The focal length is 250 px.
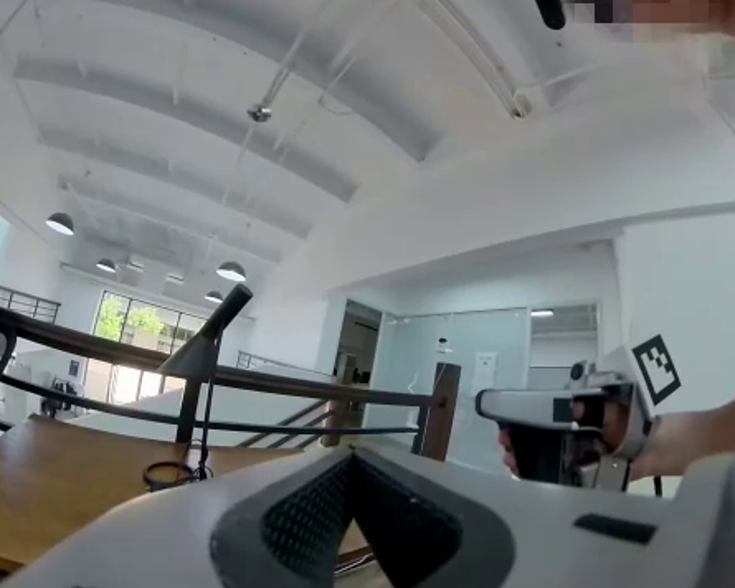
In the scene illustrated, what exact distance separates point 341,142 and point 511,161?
6.867 ft

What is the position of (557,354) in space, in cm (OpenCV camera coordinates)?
(459.2, 134.3, 513.8)

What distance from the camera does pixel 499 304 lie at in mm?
3542

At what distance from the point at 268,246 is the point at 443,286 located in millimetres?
4130

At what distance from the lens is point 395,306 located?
4849 mm

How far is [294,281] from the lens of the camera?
15.478 feet

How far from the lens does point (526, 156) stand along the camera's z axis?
175.4cm

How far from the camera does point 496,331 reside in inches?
138.70

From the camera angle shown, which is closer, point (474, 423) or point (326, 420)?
point (326, 420)

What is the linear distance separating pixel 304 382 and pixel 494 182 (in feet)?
6.868

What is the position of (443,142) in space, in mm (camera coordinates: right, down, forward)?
(869, -1728, 2614)

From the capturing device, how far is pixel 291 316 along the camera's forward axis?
16.281 ft

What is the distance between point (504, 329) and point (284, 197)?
4.196m

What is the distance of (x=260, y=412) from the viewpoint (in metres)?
2.257

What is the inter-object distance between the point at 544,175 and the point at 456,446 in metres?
3.615

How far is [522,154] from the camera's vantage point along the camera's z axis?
1.784 meters

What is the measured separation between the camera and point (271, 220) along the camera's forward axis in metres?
4.606

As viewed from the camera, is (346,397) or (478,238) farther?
(478,238)

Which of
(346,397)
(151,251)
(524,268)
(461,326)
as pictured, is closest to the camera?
(346,397)

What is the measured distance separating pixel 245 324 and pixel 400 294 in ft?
14.637

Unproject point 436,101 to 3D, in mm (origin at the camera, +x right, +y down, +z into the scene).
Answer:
(718, -1967, 2214)

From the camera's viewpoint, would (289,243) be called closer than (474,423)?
No

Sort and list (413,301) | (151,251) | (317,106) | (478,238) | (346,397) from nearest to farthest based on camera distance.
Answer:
(346,397)
(478,238)
(317,106)
(413,301)
(151,251)
